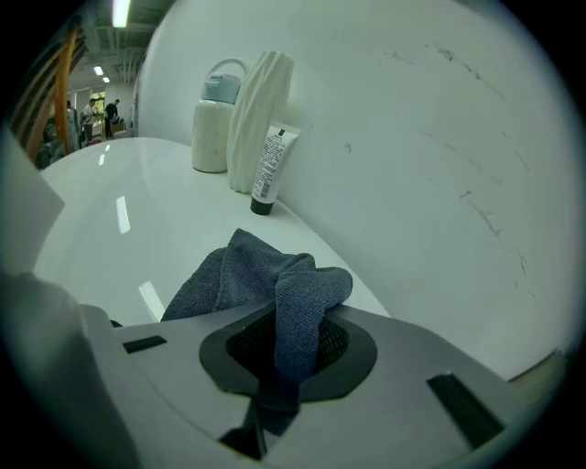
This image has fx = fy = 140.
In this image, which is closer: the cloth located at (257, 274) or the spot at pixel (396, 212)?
The cloth located at (257, 274)
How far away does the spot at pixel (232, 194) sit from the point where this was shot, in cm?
Roughly 21.0 cm
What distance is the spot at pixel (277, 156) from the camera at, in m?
Roughly 0.143 m
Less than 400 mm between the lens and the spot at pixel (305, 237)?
Yes
